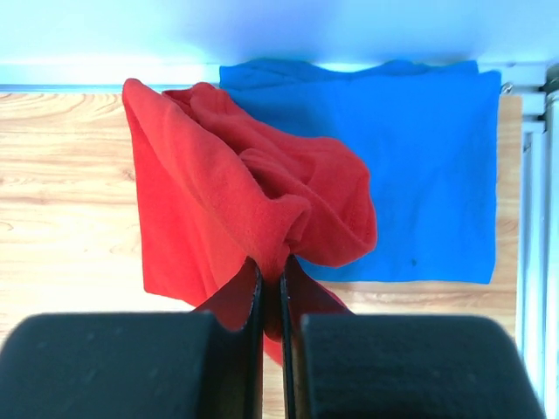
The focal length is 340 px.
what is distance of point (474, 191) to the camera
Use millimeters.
312 millimeters

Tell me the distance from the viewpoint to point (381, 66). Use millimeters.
335 millimeters

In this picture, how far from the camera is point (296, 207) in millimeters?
129 millimeters

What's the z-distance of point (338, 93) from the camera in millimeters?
330 millimeters

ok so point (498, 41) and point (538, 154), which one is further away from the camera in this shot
Point (538, 154)

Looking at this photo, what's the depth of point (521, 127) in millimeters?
335 millimeters

